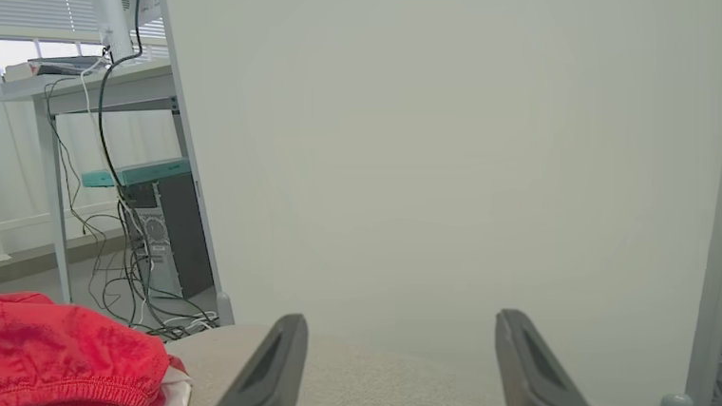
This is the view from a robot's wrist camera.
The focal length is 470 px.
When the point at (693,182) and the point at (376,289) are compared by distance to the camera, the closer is the point at (693,182).
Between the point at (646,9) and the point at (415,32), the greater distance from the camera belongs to the point at (415,32).
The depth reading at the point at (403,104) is 73.8 centimetres.
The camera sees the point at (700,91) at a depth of 51.0 centimetres.
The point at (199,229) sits 178.8 centimetres from the camera.
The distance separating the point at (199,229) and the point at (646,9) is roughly 158.3 centimetres.
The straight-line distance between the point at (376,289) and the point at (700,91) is 54.5 centimetres.
